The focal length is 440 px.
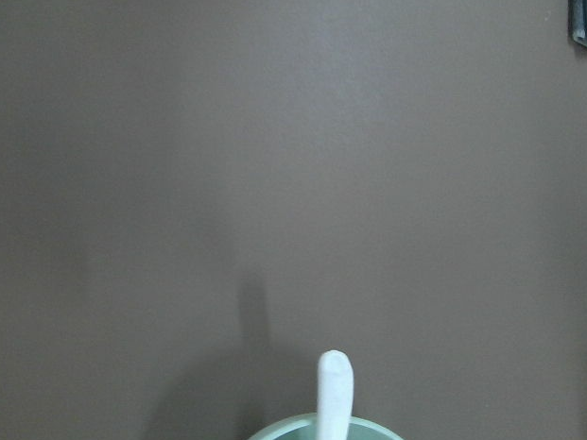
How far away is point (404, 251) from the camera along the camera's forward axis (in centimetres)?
29.7

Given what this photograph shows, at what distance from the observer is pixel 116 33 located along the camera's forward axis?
265 mm

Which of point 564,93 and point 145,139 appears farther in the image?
point 564,93

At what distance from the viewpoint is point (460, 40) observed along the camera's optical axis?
1.096 ft

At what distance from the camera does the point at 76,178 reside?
0.812 ft

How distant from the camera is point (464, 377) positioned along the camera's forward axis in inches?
11.66

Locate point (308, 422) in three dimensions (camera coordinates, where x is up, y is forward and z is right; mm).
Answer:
(-100, 217, 7)

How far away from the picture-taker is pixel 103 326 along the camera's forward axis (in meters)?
0.241

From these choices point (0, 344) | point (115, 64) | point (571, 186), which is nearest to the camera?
point (0, 344)

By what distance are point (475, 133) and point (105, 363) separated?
0.290 meters

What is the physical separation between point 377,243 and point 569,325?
0.543 ft

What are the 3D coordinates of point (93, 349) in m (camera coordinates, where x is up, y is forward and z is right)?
(-0.071, 0.238, -0.109)

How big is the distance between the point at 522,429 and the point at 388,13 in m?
0.309

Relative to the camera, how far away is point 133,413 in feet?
0.785

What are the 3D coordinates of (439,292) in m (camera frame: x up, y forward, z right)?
(-0.049, 0.300, 0.099)

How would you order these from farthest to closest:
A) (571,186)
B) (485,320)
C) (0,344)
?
(571,186)
(485,320)
(0,344)

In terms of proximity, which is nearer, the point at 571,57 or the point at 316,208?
the point at 316,208

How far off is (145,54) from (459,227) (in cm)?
23.8

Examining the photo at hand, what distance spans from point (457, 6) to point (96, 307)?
0.330 metres

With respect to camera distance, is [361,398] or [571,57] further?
[571,57]

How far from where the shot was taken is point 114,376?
9.43 inches

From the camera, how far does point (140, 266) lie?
9.86 inches

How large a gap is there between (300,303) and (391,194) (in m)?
0.097
